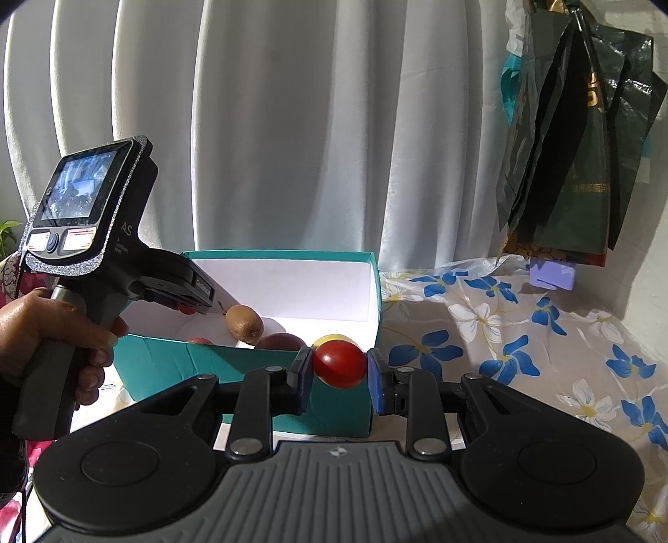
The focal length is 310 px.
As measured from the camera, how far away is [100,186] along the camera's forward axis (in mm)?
121

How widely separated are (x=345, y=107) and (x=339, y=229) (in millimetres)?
219

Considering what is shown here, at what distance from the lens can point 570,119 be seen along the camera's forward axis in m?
0.26

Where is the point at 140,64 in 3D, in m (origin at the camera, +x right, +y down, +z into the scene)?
(-0.319, -0.350, 0.335)

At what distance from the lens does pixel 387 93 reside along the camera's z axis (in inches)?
17.79

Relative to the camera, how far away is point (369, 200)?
541 mm

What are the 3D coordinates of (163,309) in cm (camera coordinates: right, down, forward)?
(-24.1, 3.9, 38.3)

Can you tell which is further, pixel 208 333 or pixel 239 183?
pixel 239 183

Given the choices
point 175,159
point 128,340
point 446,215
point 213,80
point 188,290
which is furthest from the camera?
point 446,215

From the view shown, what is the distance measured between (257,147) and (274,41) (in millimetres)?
186

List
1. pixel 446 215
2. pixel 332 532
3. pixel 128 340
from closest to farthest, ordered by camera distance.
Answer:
pixel 332 532 < pixel 128 340 < pixel 446 215

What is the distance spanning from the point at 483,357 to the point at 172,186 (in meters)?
0.55

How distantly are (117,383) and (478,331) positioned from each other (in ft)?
1.67

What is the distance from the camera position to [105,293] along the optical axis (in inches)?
5.88

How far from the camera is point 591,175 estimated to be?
264 mm

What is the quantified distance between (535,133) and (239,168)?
436 mm

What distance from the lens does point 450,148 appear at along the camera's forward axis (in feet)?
1.59

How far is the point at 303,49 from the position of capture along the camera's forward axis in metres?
0.40

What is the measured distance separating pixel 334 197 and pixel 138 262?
412mm

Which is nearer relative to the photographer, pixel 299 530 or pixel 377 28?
pixel 299 530

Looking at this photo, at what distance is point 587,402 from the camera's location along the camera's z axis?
27.0 cm

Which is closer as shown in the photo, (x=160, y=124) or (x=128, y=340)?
(x=128, y=340)

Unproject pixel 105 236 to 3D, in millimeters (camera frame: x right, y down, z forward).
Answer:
(-111, -21, 117)
